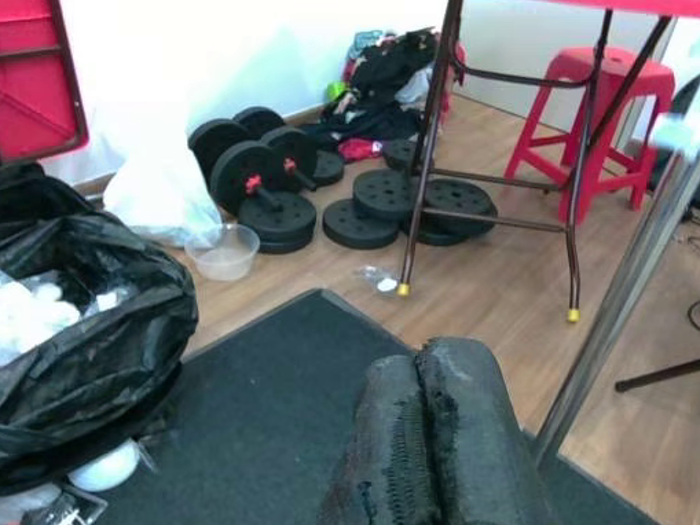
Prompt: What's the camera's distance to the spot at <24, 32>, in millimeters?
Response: The spot at <24, 32> sits about 1089 mm away.

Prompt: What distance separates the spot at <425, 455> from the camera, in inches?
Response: About 2.7 in.

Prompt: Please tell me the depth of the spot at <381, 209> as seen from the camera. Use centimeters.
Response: Roughly 137.2 cm from the viewpoint.

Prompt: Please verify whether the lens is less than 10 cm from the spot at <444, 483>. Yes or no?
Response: yes

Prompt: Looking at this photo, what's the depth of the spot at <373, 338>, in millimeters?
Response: 1098 mm from the camera.

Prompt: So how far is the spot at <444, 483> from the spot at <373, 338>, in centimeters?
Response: It's about 104.0 cm.

